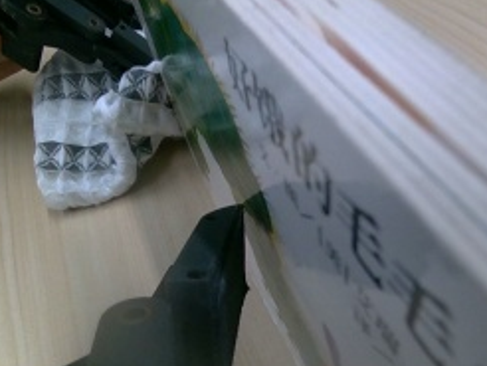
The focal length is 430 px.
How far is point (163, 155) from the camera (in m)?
0.220
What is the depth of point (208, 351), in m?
0.077
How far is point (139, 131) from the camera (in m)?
0.194
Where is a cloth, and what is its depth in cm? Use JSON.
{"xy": [103, 119], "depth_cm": 18.3}
